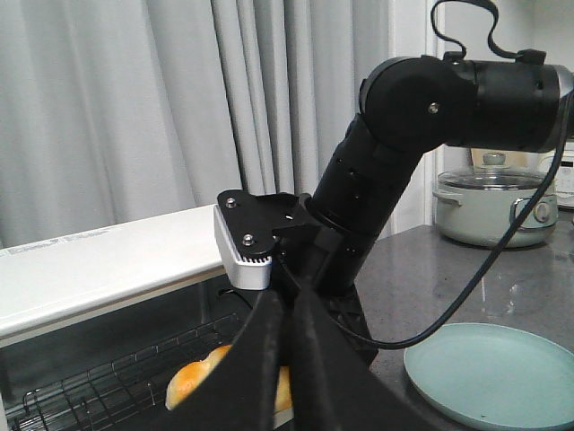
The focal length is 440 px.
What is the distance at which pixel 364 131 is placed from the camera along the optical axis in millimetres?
279

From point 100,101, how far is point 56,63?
7.9cm

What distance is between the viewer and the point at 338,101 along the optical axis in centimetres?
97.0

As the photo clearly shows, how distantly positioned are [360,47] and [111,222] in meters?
0.669

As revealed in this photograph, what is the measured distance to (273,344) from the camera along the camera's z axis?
8.5 centimetres

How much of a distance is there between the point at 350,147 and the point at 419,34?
940 mm

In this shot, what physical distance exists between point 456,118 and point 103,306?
0.274 m

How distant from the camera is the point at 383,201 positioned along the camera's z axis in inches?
11.43

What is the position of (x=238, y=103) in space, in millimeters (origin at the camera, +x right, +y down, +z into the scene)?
(-90, -170, 804)

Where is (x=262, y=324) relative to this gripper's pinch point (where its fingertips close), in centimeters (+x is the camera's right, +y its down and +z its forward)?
(-0.5, -0.7, -2.4)

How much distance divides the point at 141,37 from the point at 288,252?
48.5cm

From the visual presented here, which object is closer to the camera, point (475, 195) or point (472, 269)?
point (472, 269)

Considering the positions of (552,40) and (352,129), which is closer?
(352,129)

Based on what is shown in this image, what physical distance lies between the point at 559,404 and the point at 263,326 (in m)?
0.500

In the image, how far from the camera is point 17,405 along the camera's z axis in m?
0.458

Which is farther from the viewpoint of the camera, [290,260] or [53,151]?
[53,151]

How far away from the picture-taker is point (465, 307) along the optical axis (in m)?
0.674

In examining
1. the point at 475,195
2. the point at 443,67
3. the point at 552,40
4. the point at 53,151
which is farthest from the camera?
the point at 552,40

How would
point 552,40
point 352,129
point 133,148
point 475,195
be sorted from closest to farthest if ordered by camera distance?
point 352,129 < point 133,148 < point 475,195 < point 552,40

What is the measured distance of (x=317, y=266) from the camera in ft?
0.985

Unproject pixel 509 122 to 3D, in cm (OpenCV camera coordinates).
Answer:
(13.1, -4.4, 26.3)

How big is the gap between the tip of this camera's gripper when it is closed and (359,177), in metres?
0.180

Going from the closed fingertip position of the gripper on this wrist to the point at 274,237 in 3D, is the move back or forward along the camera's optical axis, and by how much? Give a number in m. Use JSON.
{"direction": "forward", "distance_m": 0.163}

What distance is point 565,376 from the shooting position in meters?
0.500

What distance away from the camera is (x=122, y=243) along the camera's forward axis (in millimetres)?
445

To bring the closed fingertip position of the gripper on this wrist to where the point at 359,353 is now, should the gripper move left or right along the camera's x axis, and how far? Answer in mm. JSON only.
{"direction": "right", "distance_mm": 46}

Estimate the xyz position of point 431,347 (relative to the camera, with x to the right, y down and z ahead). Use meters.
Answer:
(0.183, 0.190, 0.565)
